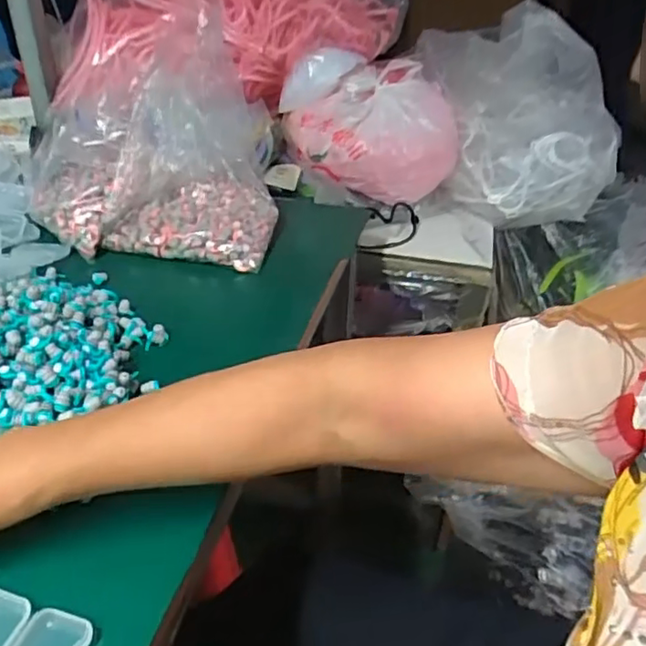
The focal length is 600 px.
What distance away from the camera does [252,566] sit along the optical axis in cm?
72.0

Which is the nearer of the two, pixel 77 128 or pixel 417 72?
pixel 77 128

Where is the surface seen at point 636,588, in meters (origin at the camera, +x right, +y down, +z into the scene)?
(0.132, 0.112, 0.254)

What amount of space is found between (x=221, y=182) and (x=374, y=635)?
21.16 inches

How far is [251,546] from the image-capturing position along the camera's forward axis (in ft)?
2.377

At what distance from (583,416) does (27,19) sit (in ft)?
2.705

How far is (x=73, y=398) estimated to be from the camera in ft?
1.446

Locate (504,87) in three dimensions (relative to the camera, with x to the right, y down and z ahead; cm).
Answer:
(28.9, -37.6, 96.4)

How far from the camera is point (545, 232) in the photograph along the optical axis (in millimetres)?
897

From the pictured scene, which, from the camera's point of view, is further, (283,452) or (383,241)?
(383,241)

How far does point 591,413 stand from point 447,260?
0.627m

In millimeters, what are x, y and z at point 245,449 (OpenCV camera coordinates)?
(-45, 74, 354)

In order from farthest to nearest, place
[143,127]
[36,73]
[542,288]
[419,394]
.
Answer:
1. [542,288]
2. [36,73]
3. [143,127]
4. [419,394]

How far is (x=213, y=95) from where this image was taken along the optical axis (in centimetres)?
74.6

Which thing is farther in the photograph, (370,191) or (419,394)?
(370,191)

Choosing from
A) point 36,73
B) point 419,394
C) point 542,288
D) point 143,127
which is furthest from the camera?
point 542,288

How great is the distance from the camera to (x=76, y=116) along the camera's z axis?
0.725 metres

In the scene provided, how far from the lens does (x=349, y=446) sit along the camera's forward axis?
35.7 centimetres

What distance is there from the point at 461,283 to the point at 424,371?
1.876 ft

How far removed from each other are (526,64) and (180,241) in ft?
2.087

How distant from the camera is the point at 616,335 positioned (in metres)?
0.268

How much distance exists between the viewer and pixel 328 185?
0.867 m

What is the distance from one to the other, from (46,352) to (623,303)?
0.404 m
